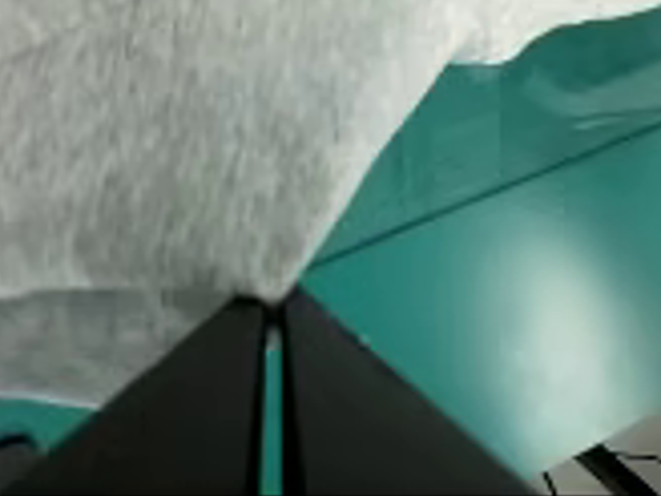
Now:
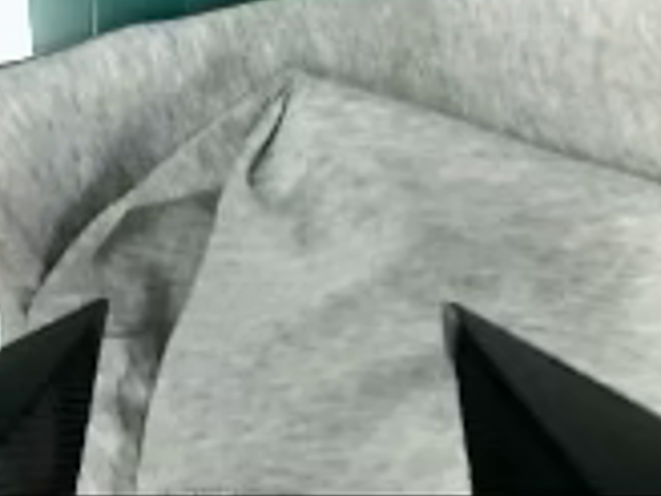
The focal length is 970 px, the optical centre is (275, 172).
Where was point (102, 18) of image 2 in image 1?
out of view
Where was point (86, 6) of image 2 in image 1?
out of view
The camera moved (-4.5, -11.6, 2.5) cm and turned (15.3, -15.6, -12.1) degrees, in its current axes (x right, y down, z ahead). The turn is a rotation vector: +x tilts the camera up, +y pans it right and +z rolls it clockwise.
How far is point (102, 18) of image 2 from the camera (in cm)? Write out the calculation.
In image 1: out of view, so can't triangulate
Depth by eye ~ 24.7 cm
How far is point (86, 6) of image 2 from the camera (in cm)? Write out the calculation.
In image 1: out of view, so can't triangulate
Depth by eye ~ 24.6 cm
